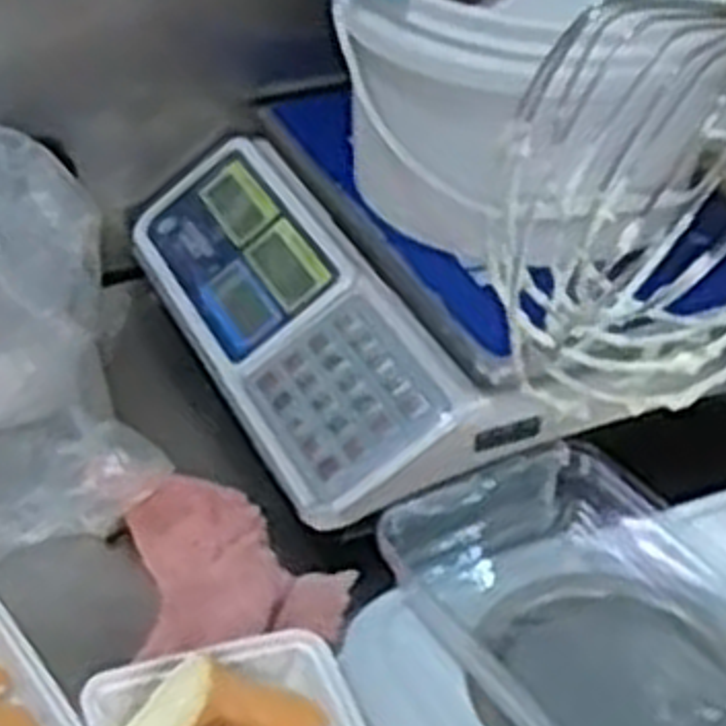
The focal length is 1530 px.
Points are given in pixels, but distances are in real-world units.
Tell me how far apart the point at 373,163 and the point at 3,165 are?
22.4 cm

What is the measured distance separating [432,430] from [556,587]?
0.350ft

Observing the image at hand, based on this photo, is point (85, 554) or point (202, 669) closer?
point (202, 669)

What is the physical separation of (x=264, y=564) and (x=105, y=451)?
0.112 metres

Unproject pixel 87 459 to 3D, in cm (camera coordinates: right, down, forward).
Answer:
(-15.7, 5.5, 86.3)

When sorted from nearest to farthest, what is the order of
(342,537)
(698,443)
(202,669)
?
(202,669)
(342,537)
(698,443)

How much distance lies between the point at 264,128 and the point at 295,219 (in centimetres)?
10.7

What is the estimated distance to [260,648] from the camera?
2.559ft

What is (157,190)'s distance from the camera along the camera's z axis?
3.456ft

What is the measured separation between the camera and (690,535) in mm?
839

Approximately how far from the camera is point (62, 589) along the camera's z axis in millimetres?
864

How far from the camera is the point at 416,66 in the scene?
854 millimetres

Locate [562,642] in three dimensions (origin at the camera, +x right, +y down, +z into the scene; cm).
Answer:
(9.7, 13.8, 77.3)

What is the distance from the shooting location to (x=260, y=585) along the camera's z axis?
2.748ft

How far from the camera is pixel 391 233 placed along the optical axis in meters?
0.932

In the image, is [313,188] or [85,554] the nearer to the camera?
[85,554]

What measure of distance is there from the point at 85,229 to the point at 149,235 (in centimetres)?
17.3

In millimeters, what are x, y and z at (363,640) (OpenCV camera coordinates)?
(-1, 143, 793)

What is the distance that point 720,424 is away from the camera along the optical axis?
0.929 metres

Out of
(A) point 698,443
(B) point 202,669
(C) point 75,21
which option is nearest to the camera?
(B) point 202,669

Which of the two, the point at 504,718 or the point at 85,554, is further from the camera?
the point at 85,554

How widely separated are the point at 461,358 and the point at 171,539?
18.9 cm

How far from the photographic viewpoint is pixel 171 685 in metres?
0.732
